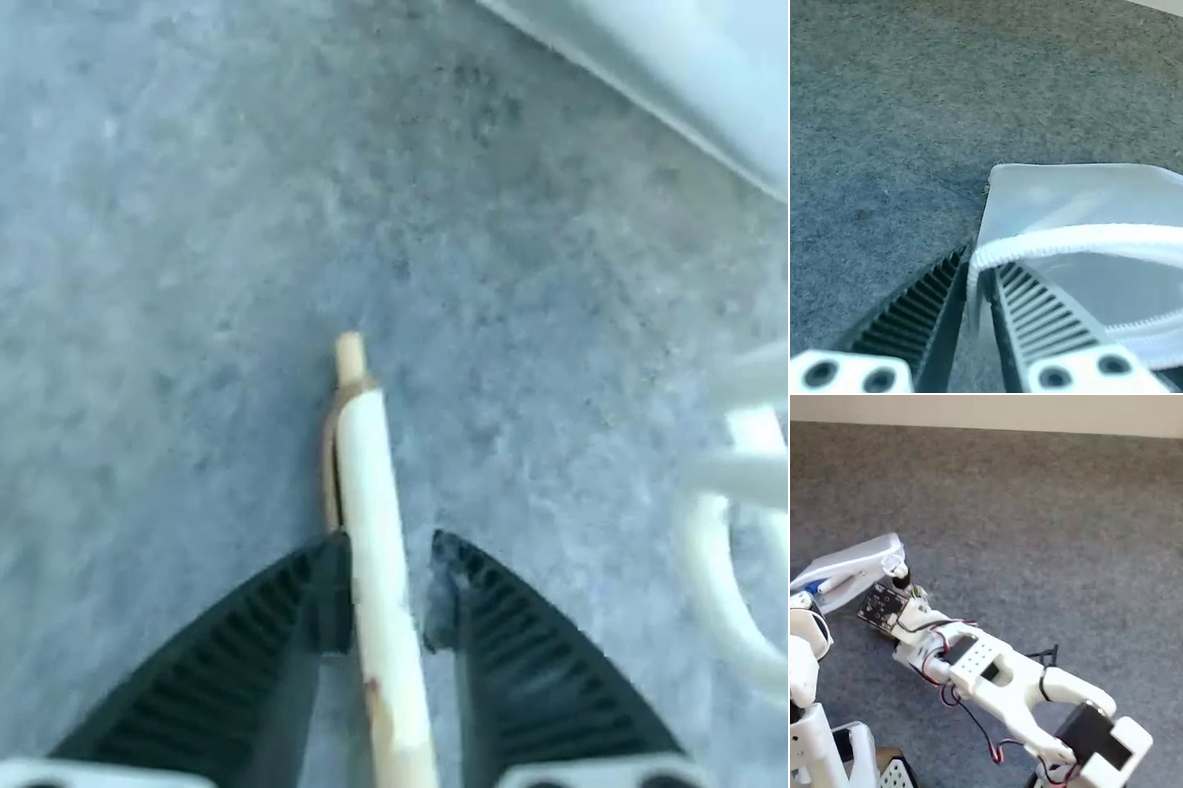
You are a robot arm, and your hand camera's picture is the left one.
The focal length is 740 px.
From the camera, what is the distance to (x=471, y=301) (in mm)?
159

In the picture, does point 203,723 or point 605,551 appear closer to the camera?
point 203,723

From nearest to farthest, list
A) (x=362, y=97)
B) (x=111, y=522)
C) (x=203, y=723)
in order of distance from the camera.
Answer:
(x=203, y=723)
(x=111, y=522)
(x=362, y=97)

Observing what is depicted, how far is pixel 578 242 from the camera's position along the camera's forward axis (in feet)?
0.547

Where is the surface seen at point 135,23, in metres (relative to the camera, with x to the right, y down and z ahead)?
(-0.056, -0.080, 0.162)

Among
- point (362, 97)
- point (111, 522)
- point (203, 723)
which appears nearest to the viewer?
point (203, 723)

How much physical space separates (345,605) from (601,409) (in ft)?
0.239

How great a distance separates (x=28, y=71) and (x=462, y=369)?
10.9 centimetres

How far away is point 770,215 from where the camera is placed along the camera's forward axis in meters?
0.177

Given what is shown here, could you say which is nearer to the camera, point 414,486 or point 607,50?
point 414,486

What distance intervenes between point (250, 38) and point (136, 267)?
5.9 centimetres

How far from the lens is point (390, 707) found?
0.118 metres

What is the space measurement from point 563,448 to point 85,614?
0.097m

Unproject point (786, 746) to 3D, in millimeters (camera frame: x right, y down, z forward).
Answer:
(79, 71, 147)

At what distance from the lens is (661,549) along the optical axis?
6.01 inches

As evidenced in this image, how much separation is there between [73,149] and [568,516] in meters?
0.126

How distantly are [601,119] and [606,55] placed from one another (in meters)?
0.017

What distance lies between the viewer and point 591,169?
172 mm

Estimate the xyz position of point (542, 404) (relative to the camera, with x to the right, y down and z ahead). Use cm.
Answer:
(3.2, 0.2, 15.6)

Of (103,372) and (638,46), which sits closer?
(103,372)

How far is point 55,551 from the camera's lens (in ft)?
0.442

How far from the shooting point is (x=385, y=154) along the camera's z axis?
0.538ft

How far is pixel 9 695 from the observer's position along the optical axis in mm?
128
